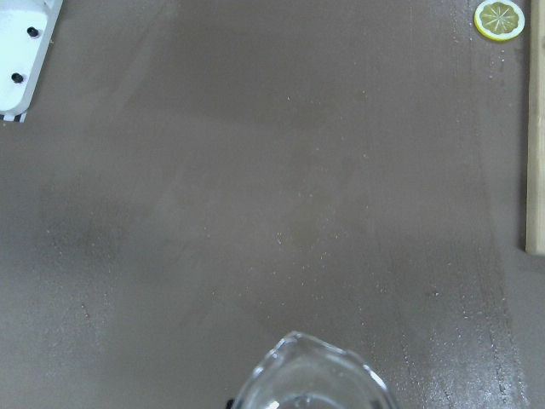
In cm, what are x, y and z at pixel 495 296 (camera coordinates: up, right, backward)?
(-9.7, 22.9, -40.6)

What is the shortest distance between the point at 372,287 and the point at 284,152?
17.4cm

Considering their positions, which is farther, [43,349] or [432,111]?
[432,111]

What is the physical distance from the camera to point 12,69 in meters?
0.455

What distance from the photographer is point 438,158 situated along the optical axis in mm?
439

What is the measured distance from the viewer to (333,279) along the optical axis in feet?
1.353

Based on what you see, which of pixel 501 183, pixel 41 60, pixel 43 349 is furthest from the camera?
pixel 41 60

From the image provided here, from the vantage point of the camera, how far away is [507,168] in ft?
1.428

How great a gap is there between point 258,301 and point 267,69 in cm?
26.7

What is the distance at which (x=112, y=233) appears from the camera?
1.398 feet

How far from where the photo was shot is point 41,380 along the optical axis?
394mm

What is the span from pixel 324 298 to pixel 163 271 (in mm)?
172

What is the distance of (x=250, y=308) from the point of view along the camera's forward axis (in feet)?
1.336

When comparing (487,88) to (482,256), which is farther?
(487,88)

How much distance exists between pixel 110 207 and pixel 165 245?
76 mm

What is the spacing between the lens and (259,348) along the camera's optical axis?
39.8 cm

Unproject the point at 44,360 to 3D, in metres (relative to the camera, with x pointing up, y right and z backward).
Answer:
(-0.160, -0.232, -0.398)

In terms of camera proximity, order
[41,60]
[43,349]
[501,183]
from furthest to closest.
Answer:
[41,60]
[501,183]
[43,349]

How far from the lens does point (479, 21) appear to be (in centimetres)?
47.2

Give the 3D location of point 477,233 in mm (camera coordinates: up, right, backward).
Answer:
(-33, 217, -420)

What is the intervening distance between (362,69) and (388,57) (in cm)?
3.5

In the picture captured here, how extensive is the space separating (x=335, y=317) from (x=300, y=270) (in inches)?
2.32

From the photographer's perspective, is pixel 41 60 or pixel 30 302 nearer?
pixel 30 302
